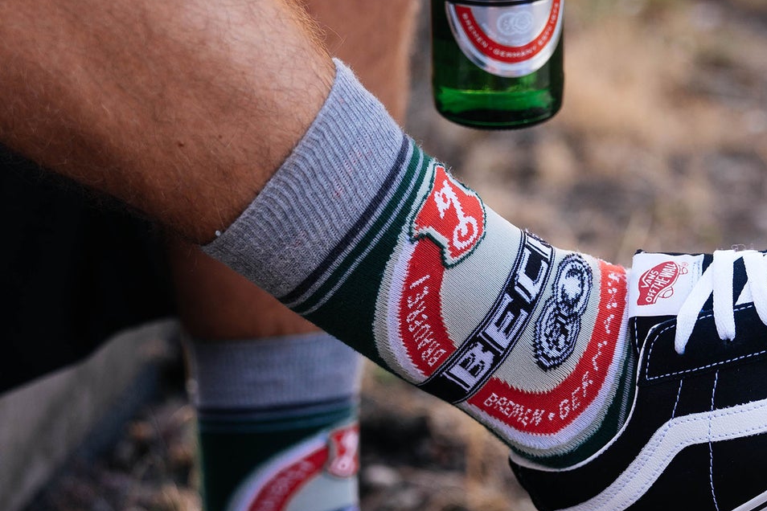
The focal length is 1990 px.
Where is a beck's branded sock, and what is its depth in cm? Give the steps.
Location: (436, 279)
Edges: (279, 171), (613, 404)
Apparent span = √((613 - 279)² + (404 - 171)²) = 407 px
Real span ≈ 16.7 cm
Distance = focal length × real span / apparent span = 1990 × 16.7 / 407 = 81.7 cm
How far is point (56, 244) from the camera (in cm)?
93.1
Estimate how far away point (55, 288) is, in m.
0.936
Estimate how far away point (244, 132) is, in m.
0.774
